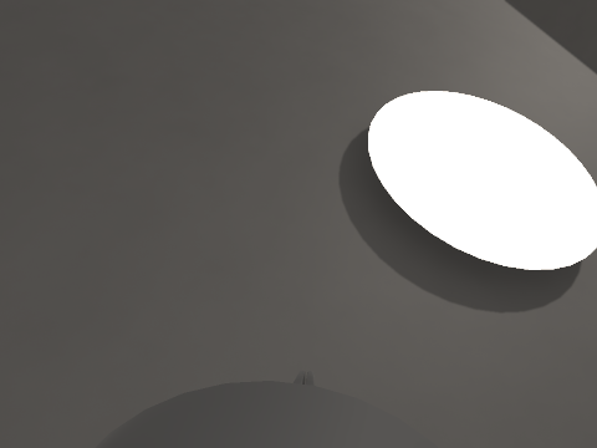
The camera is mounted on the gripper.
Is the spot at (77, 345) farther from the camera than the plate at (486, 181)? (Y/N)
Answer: N
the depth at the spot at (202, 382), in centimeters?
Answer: 23.2
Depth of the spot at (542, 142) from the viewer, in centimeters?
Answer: 39.9
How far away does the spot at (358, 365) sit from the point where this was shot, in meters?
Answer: 0.250
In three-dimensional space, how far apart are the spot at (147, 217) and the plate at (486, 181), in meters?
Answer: 0.300
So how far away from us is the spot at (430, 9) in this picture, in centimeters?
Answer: 60.5
